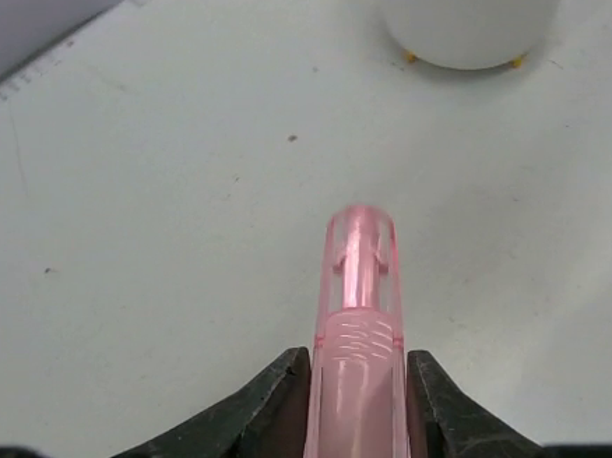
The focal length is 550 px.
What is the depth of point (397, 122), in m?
0.44
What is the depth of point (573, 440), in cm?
33.8
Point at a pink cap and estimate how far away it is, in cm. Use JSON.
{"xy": [357, 440], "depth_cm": 13.4}
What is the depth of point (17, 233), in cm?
41.2
